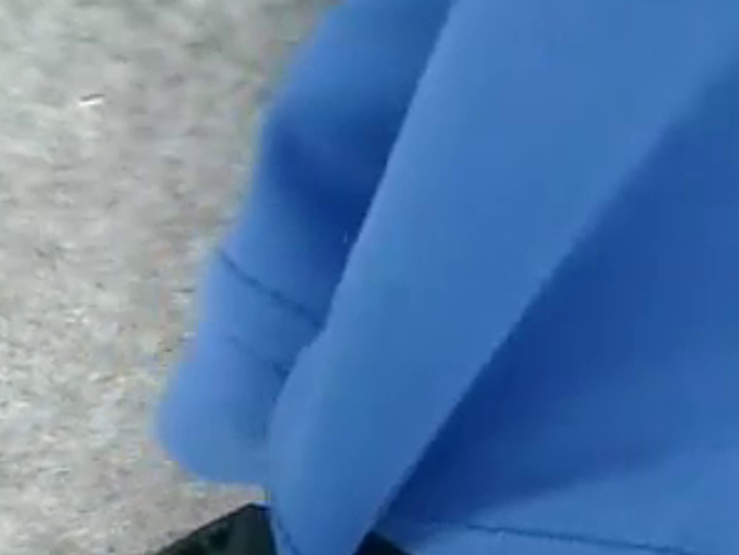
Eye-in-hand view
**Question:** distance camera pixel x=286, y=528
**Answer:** Measured from the camera, pixel x=286, y=528 is 129 millimetres away.

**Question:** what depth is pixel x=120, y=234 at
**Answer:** From where the picture was taken, pixel x=120, y=234 is about 168 millimetres away.

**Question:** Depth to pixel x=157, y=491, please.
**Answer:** The camera sees pixel x=157, y=491 at a depth of 185 millimetres.

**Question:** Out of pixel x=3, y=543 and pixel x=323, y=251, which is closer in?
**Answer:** From the camera's viewpoint, the closer of pixel x=3, y=543 and pixel x=323, y=251 is pixel x=323, y=251.

